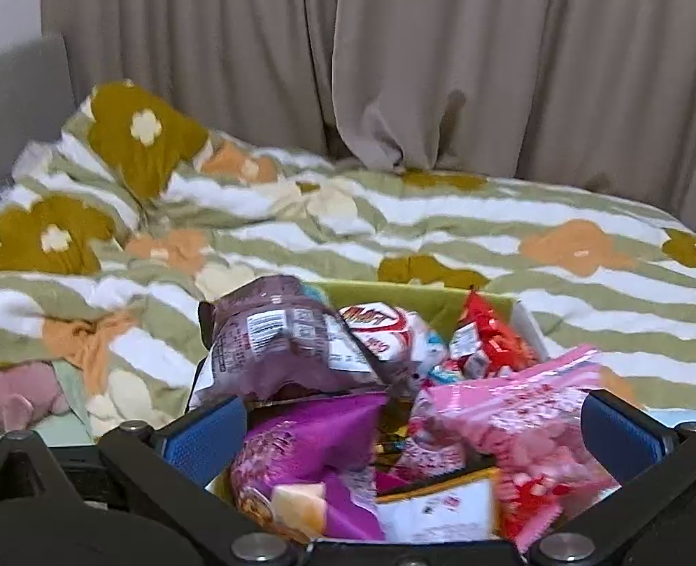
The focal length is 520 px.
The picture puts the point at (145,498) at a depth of 7.6 cm.
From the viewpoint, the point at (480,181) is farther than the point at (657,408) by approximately 62.1 cm.
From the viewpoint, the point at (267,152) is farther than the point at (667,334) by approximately 54.6 cm.
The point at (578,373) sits 31.1 cm from the camera.
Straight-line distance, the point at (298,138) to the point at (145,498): 150.7 cm.
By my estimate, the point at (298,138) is 150.6 cm from the camera.
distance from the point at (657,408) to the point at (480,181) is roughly 80.1 cm
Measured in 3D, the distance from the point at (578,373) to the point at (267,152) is 124.6 cm.
